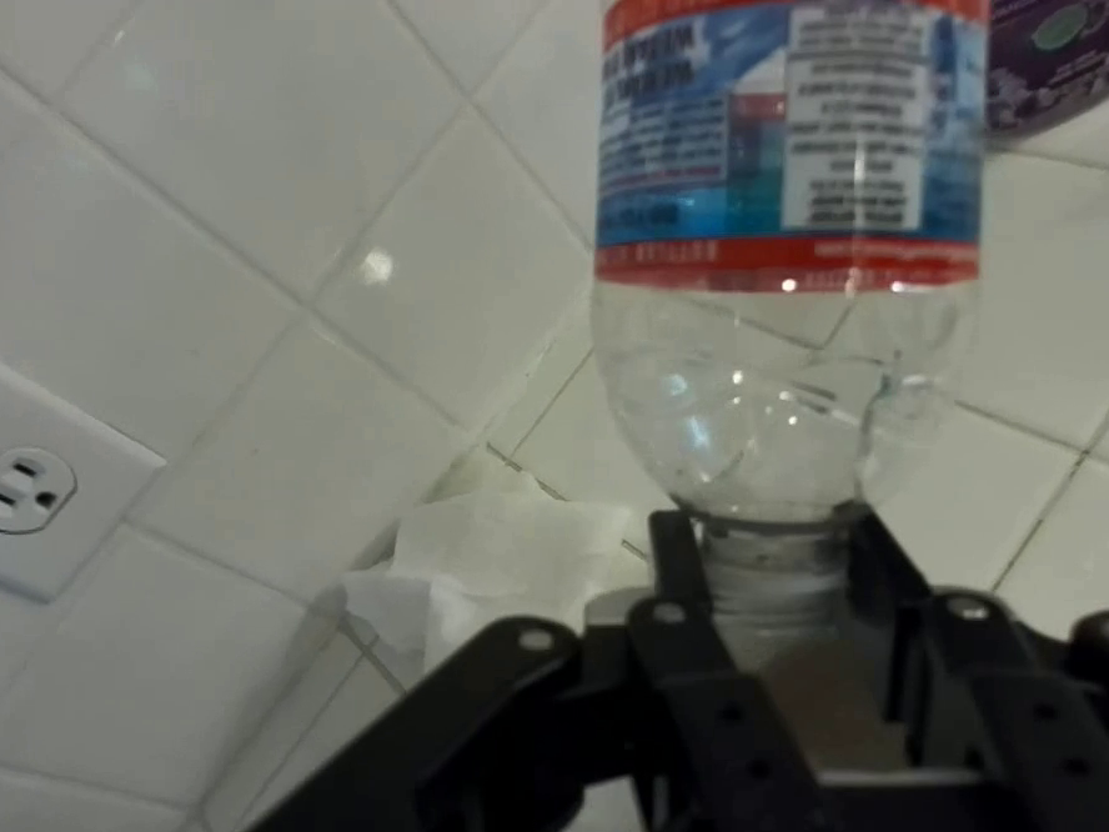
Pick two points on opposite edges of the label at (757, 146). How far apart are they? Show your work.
Real size ≈ 5.8 cm
Endpoints: (601, 146), (980, 146)
Apparent size = 980 - 601 = 379 px
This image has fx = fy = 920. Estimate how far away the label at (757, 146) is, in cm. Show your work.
Depth = focal length · real size / apparent size = 920 · 5.8 / 379 = 14.1 cm
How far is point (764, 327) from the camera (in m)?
0.140
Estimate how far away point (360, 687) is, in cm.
41.1
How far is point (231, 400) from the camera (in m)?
0.358
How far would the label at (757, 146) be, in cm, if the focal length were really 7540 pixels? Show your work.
Depth = focal length · real size / apparent size = 7540 · 5.8 / 379 = 115.4 cm
